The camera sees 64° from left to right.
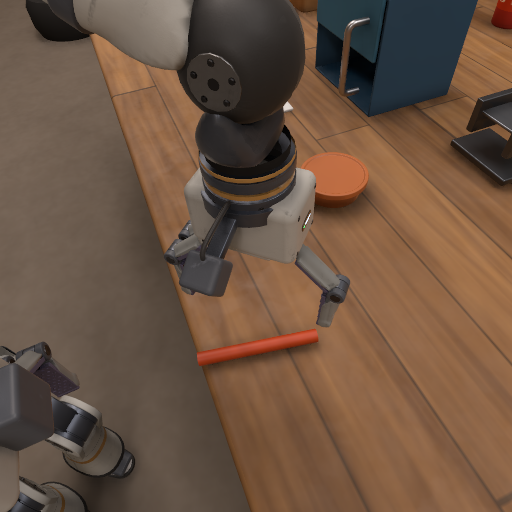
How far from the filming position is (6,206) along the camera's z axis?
1.903 meters

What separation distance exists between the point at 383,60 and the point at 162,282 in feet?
3.744

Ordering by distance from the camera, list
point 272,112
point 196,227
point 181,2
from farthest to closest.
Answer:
1. point 196,227
2. point 272,112
3. point 181,2

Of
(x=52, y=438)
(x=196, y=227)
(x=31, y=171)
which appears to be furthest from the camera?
(x=31, y=171)

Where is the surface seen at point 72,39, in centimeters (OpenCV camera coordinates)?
(-137.6, -162.4, 304.9)

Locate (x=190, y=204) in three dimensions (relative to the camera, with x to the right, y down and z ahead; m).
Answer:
(-0.046, -0.036, 0.284)

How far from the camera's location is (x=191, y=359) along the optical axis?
1.362 metres

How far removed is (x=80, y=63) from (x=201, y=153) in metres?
3.079

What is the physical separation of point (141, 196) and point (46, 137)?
813 mm

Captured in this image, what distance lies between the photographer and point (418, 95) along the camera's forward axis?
0.777 m

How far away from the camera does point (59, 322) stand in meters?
1.482

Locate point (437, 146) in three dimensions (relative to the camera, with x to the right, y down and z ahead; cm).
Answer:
(31.4, -18.9, 70.3)

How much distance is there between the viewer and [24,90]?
8.557 feet

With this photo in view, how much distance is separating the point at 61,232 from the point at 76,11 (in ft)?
5.763

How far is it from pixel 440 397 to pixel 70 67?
312.0cm

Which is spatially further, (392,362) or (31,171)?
(31,171)

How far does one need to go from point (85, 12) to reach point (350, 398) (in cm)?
40.5

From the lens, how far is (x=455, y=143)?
68.0cm

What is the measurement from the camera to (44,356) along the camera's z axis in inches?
11.79

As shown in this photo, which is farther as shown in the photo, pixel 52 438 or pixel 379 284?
pixel 52 438

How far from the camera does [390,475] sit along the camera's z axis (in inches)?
15.26

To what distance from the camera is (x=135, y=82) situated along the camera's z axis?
2.970 feet

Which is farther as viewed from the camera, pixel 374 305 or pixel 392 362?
pixel 374 305
